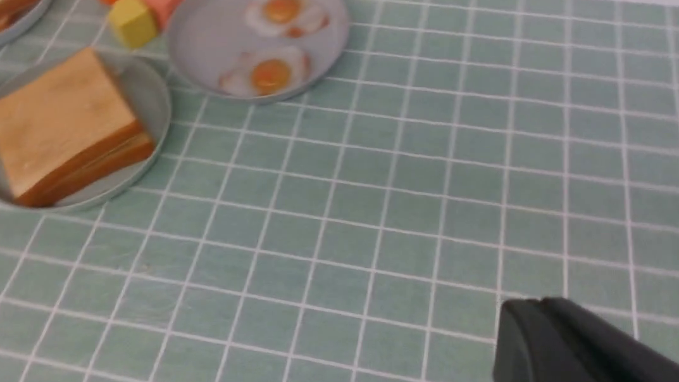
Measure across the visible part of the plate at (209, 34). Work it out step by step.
Real size ≈ 18.2 cm
Edge pixels: (171, 18), (342, 49)
Apparent size = sqrt((342 - 171)^2 + (49 - 18)^2) = 174 px
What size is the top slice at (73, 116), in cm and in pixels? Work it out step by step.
Real size ≈ 11.6 cm
Edge pixels: (1, 160), (119, 89)
Apparent size = sqrt((119 - 1)^2 + (160 - 89)^2) = 138 px
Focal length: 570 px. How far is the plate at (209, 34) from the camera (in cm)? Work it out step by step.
Distance = focal length * real size / apparent size = 570 * 18.2 / 174 = 59.6 cm
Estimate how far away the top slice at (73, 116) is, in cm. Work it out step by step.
Distance = focal length * real size / apparent size = 570 * 11.6 / 138 = 47.9 cm
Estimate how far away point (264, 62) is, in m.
0.58
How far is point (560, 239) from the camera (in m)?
0.46
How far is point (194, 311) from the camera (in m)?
0.45
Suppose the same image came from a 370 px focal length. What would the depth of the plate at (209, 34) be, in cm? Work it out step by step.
Distance = focal length * real size / apparent size = 370 * 18.2 / 174 = 38.7 cm
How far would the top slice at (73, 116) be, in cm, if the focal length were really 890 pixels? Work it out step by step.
Distance = focal length * real size / apparent size = 890 * 11.6 / 138 = 74.8 cm
